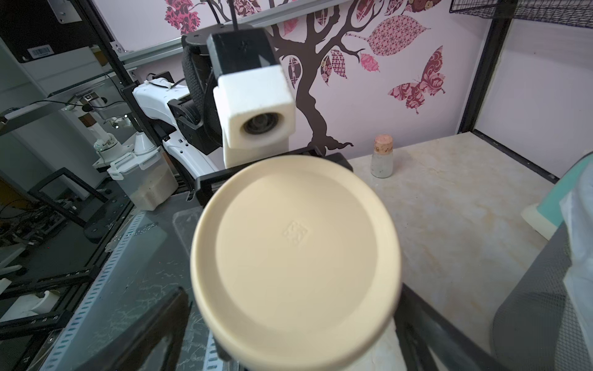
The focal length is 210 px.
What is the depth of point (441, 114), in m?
0.721
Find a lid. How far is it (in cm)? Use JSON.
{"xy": [295, 262], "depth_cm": 7.6}
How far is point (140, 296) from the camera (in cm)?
51.2
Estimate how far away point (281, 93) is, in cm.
9.3
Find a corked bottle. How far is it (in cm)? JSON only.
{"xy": [381, 161], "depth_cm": 60.7}
